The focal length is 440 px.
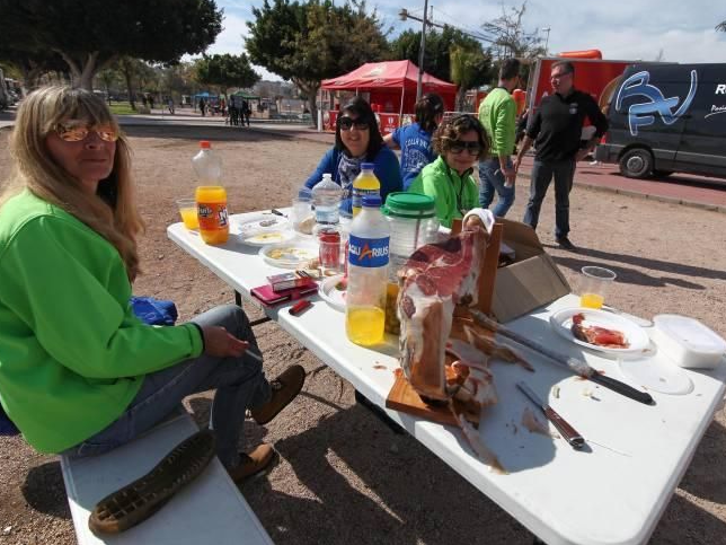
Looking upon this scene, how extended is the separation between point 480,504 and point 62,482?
6.87 feet

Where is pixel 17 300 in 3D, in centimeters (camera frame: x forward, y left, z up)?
(127, 95, -8)

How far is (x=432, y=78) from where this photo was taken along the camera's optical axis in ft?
66.0

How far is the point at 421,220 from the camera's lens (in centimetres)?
185

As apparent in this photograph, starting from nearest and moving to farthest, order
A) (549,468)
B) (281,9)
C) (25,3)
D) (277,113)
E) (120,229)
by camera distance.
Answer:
(549,468) < (120,229) < (25,3) < (281,9) < (277,113)

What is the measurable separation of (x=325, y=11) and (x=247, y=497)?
30202 mm

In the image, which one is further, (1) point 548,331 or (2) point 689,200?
(2) point 689,200

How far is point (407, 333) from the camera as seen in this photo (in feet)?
3.71

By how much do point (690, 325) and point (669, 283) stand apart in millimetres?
3978

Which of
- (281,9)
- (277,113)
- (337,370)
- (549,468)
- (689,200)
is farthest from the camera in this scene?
(277,113)

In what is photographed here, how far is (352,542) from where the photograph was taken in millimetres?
1925

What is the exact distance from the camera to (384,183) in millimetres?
3433

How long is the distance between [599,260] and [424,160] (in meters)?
2.70

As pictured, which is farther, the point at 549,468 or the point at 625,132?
the point at 625,132

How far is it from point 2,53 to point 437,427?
45914 mm

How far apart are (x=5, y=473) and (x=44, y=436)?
4.19 ft

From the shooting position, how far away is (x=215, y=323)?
1.88 metres

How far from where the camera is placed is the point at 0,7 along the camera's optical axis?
21.3 meters

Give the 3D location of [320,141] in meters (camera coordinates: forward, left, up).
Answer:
(18.36, 1.69, 5.36)

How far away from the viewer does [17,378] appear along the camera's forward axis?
132cm

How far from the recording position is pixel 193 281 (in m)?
4.49

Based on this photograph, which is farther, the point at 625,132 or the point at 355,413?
the point at 625,132

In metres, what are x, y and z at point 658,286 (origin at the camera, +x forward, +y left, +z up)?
(4.67, -3.30, -0.15)
